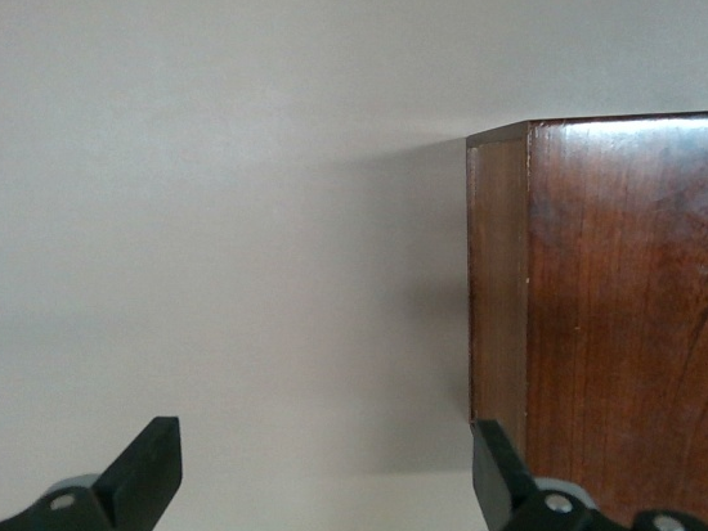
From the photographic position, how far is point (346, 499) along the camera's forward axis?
0.638m

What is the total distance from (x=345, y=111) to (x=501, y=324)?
28.4 centimetres

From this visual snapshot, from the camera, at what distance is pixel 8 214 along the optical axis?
1.896 ft

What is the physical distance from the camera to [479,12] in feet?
1.727

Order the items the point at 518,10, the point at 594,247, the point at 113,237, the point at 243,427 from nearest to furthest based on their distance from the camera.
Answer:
the point at 594,247, the point at 518,10, the point at 113,237, the point at 243,427

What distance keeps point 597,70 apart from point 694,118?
227 millimetres

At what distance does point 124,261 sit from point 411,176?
34.9cm

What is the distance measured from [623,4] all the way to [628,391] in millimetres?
410

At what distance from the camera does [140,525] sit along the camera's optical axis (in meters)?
0.127

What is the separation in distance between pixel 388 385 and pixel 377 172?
254 millimetres

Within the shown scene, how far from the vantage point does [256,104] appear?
54.9 centimetres

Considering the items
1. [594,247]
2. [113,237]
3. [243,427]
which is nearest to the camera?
[594,247]

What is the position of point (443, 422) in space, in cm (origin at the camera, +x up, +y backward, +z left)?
(-19.3, -61.5, -11.0)

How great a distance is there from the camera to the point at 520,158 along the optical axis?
1.196 ft

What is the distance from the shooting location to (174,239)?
1.903ft

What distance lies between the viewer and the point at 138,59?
1.781ft

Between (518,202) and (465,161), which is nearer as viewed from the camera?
(518,202)

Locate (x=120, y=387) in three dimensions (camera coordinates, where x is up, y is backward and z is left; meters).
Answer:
(-0.151, -0.616, 0.288)

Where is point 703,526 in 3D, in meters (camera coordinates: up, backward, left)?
(-0.051, -0.097, -0.069)

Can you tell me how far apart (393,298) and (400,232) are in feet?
0.260

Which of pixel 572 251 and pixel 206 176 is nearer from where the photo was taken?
pixel 572 251

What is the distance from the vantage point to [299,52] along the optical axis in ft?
1.766
